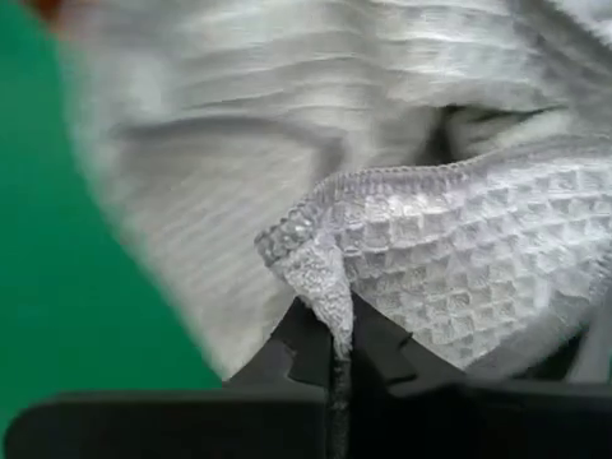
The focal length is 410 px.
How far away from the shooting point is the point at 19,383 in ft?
0.86

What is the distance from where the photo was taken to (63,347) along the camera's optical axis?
0.26 meters

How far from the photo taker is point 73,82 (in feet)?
0.83

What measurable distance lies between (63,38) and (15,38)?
0.04 metres

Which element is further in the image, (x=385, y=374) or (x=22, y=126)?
(x=22, y=126)

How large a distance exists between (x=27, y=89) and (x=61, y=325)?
155mm

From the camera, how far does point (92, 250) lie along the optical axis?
251 mm

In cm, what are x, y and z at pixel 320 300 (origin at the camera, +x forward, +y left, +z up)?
(9.2, -0.3, -1.6)

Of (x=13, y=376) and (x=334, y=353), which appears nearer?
(x=334, y=353)

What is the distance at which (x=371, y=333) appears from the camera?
0.254 feet

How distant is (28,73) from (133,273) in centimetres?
15.0

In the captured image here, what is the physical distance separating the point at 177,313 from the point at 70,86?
15.8 centimetres

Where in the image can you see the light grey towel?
[487,269]

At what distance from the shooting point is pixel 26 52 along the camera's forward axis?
0.859 ft

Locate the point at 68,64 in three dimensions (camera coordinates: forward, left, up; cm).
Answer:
(25.4, 15.0, 10.4)

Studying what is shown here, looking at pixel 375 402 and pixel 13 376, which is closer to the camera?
pixel 375 402

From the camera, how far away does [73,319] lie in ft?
0.83

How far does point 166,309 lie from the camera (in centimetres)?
24.2
